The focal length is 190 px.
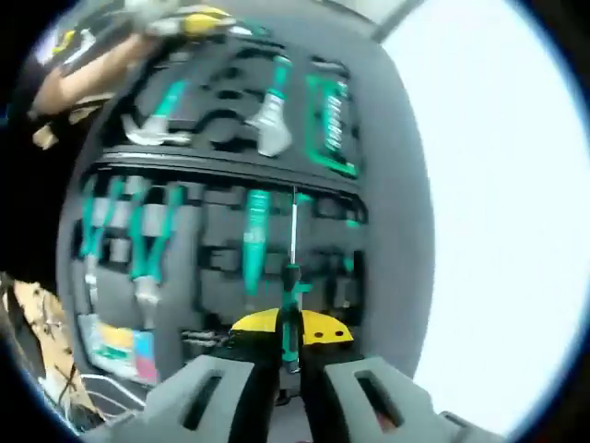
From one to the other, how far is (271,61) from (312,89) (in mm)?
88

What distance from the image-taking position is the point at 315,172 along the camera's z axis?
0.743 feet

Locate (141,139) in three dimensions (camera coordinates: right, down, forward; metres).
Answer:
(-0.179, -0.096, 0.163)

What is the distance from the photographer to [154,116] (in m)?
0.172

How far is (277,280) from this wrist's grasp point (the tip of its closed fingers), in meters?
0.074

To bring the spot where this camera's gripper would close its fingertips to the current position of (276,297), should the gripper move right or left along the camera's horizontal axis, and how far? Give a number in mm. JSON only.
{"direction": "left", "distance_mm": 29}

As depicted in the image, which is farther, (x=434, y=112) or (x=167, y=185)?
(x=434, y=112)

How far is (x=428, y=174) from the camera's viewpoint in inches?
15.05

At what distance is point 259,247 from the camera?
19.6 cm

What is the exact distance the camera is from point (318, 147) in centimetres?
23.9

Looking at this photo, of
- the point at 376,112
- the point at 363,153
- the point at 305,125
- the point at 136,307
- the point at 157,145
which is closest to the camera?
the point at 136,307

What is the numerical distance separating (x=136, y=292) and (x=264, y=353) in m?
0.170

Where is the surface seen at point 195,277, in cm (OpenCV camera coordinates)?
(-9.5, 5.5, 16.9)

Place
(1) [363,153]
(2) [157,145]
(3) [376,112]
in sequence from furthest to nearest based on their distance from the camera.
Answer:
(3) [376,112]
(1) [363,153]
(2) [157,145]

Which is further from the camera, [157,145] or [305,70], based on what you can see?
[305,70]

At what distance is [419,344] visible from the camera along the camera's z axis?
0.956 feet

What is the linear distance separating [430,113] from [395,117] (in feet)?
0.446

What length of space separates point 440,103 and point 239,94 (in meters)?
0.485

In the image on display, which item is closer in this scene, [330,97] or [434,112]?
[330,97]

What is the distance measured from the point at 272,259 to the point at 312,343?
0.428 ft

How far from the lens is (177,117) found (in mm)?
183

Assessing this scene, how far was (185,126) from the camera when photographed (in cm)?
18.5

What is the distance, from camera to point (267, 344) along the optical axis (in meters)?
0.070

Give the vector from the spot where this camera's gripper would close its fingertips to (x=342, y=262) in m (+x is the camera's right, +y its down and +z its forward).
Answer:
(0.049, -0.005, 0.099)

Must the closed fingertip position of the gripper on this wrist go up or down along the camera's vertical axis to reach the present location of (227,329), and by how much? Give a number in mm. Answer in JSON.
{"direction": "down", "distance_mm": 55}

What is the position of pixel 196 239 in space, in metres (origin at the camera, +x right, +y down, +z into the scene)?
(-0.095, 0.018, 0.176)

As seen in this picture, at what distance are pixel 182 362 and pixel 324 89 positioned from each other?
0.425 m
